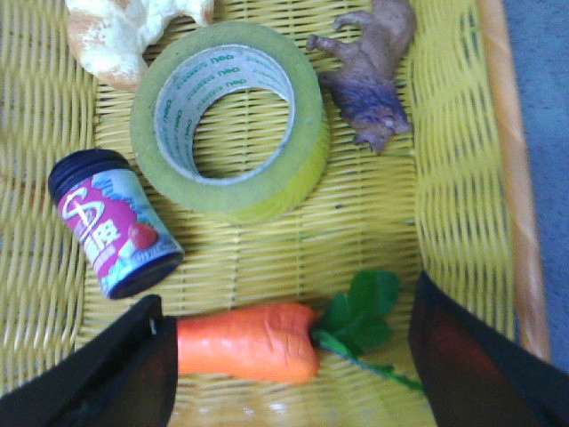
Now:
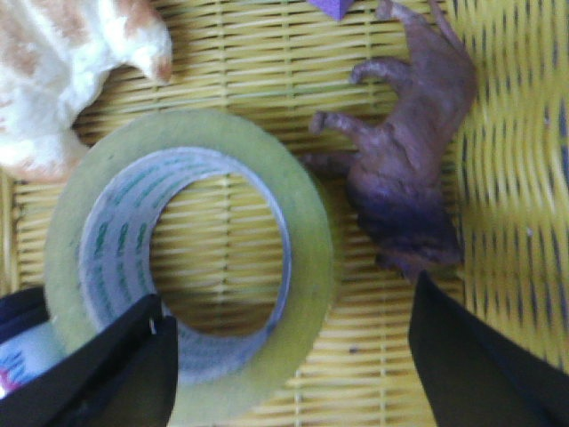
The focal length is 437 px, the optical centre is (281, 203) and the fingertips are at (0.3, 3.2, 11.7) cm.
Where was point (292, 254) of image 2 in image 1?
[295, 101]
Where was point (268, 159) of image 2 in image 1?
[280, 47]
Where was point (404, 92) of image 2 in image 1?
[368, 27]
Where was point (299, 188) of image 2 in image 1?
[299, 62]
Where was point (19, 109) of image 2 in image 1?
[114, 31]
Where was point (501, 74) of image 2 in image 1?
[431, 13]
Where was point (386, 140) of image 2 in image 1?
[356, 49]
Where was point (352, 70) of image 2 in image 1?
[335, 20]
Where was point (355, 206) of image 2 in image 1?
[337, 102]
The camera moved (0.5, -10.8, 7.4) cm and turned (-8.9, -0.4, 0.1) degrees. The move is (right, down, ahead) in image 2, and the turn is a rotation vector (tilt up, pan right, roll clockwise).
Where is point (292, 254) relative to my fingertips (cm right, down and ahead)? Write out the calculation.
Match in image 1: (295, 101)
Lens distortion: small
Corrected for the turn = (295, 101) rotated by (8.9, 0.4, -0.1) degrees = (299, 26)
Parallax in y = 26 - 254 = -228 px
Pixels from centre = 26 - 203 = -177 px
Depth = (focal length × move down - pixels from centre × move ahead) / parallax = (437 × (-10.8) - (-177) × 7.4) / (-228) = (-4719.6 - (-1309.8)) / (-228) = -3409.8 / (-228) = 15.0 cm
Right of the camera = (x - centre x) × depth / focal length = (292 - 281) × 15.0 / 437 = 0.4 cm
Down from the camera = (y - centre y) × depth / focal length = (254 - 203) × 15.0 / 437 = 1.8 cm
From the fingertips = (right, down, depth) - fingertips = (0.4, 1.8, 15.0) - (0.3, 3.2, 11.7) = (0.1, -1.4, 3.3) cm
If I closed now, would that point be between the fingertips? no
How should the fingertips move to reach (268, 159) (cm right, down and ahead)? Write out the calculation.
Match in image 1: (280, 47)
Lens distortion: small
Corrected for the turn = (280, 47) rotated by (8.9, 0.4, -0.1) degrees = (283, -35)
Parallax in y = -35 - 159 = -194 px
Pixels from centre = -35 - 203 = -238 px
Depth = (focal length × move down - pixels from centre × move ahead) / parallax = (437 × (-10.8) - (-238) × 7.4) / (-194) = (-4719.6 - (-1761.2)) / (-194) = -2958.4 / (-194) = 15.2 cm
Right of the camera = (x - centre x) × depth / focal length = (268 - 281) × 15.2 / 437 = -0.5 cm
Down from the camera = (y - centre y) × depth / focal length = (159 - 203) × 15.2 / 437 = -1.5 cm
From the fingertips = (right, down, depth) - fingertips = (-0.5, -1.5, 15.2) - (0.3, 3.2, 11.7) = (-0.8, -4.7, 3.5) cm
If I closed now, would that point be between the fingertips? no
